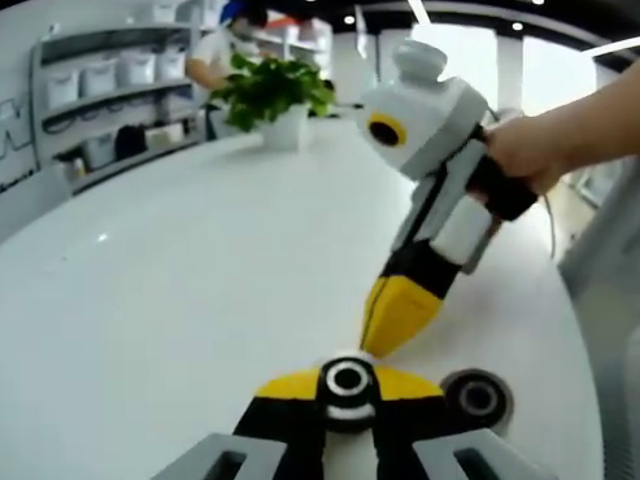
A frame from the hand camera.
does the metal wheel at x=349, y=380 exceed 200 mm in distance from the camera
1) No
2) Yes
1
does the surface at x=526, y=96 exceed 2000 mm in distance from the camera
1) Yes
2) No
1
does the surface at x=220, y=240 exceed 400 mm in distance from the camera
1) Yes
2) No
2
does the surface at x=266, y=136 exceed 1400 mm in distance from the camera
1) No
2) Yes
1
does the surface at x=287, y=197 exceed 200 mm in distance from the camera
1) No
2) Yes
2
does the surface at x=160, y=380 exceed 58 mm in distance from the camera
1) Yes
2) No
1
